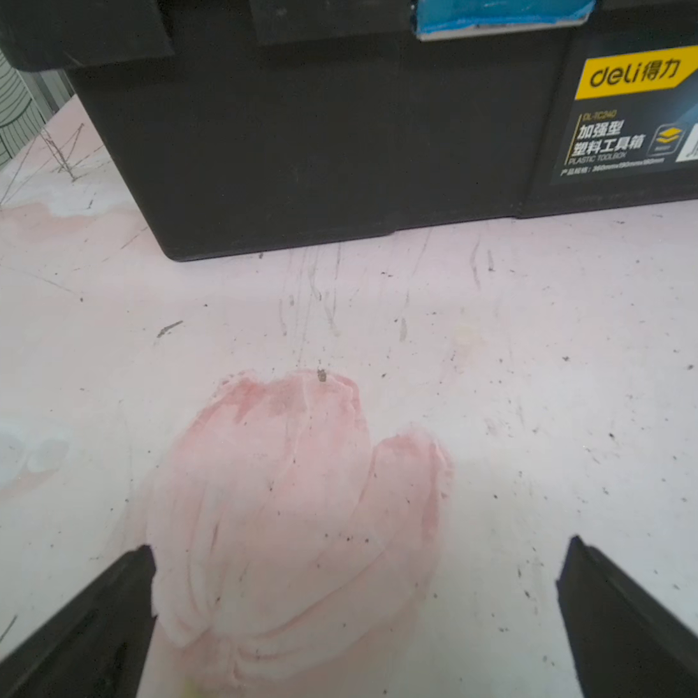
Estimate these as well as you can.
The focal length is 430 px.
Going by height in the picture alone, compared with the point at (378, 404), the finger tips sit lower.
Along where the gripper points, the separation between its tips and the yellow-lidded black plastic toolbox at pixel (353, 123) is 144 mm.
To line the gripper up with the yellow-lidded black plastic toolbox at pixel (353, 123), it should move 3 mm left and 79 mm up.
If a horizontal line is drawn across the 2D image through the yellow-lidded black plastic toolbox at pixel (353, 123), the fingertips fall below it.
